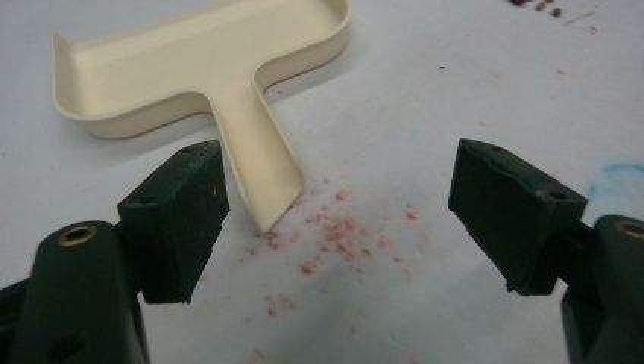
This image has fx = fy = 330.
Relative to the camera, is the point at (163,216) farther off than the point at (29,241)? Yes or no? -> no
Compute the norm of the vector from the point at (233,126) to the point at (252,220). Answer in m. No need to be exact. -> 0.06m
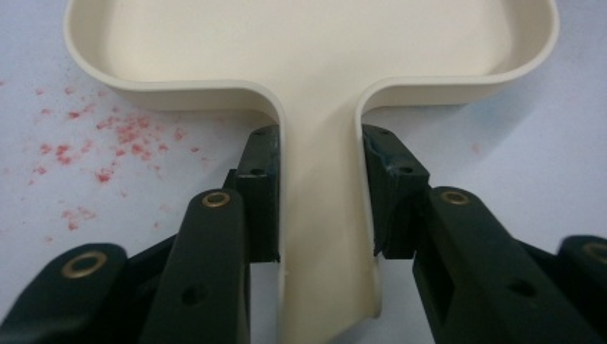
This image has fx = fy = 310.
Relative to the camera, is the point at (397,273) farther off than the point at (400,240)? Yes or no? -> yes
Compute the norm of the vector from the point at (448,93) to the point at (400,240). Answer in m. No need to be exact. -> 0.05m
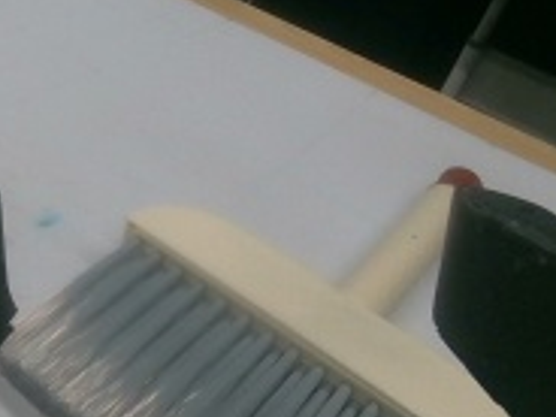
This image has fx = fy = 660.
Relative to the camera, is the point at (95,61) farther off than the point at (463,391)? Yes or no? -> yes
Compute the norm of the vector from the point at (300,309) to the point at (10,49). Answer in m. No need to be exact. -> 0.23m
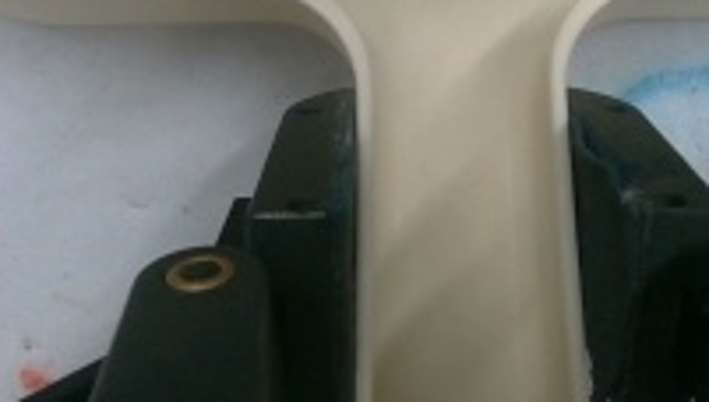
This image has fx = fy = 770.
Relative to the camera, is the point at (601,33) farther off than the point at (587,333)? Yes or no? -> yes
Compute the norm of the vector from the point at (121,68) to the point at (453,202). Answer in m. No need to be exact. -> 0.05m
